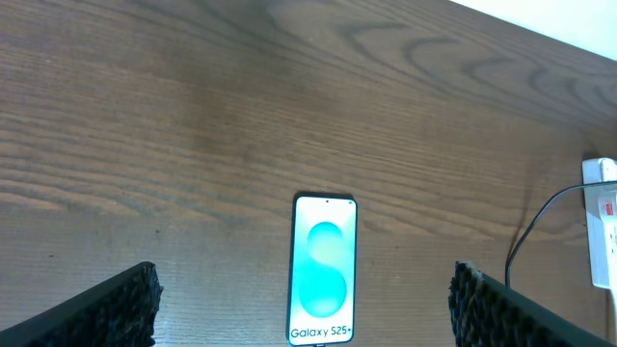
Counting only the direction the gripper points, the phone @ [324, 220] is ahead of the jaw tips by 22.0 cm.
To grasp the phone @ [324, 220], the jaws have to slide right.
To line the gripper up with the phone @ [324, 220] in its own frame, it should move 1.5 cm to the right and 12.8 cm down.
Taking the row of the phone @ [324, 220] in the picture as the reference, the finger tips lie below it.
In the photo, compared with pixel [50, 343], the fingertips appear higher.
